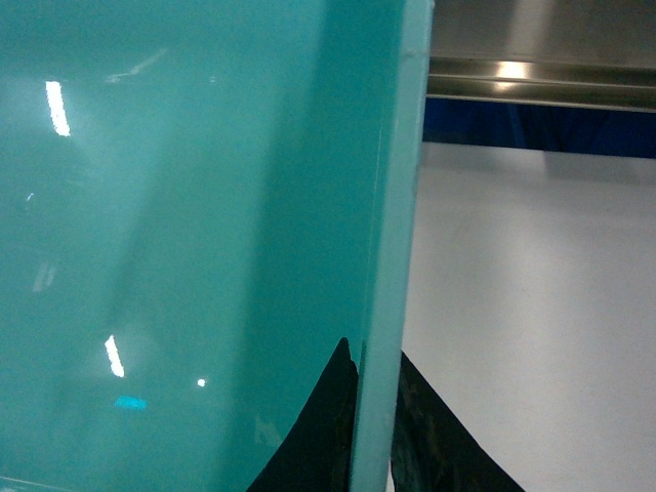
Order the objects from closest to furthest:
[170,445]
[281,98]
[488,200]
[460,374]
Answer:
[170,445]
[281,98]
[460,374]
[488,200]

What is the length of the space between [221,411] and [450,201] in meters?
0.28

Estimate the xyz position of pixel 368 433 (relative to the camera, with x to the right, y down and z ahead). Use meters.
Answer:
(0.006, 0.031, 0.070)

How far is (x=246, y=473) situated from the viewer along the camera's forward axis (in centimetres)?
14.6

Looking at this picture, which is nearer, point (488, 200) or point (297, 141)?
point (297, 141)

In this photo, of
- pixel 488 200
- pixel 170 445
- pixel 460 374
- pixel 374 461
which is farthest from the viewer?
pixel 488 200

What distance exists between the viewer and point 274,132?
172mm

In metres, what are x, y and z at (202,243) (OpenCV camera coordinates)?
(-0.054, -0.004, 0.167)

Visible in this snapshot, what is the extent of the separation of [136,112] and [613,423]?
0.34 meters

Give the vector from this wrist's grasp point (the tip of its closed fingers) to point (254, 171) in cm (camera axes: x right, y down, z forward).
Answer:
(-4.3, -5.7, 6.9)

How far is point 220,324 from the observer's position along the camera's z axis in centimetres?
16.1

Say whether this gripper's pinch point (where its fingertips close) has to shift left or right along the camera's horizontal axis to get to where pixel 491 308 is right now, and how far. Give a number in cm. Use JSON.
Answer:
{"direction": "right", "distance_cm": 11.5}

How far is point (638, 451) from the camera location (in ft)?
0.88

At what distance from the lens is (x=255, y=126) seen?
0.566 feet

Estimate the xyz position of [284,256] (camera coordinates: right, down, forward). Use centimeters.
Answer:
(-2.0, 0.1, 16.4)

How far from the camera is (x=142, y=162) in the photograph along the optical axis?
0.572ft

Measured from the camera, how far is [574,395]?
28.9 centimetres

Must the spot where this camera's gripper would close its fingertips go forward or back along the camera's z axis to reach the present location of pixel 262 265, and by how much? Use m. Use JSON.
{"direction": "forward", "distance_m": 0.063}

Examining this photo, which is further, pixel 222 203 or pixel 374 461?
pixel 222 203

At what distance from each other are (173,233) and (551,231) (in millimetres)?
317

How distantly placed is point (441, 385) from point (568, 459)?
0.09 m

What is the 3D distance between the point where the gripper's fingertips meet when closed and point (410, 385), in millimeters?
21

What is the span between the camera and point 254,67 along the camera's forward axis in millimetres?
174

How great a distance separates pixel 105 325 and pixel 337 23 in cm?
15.7

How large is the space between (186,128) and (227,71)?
0.100 ft

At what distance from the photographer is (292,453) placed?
0.07 m
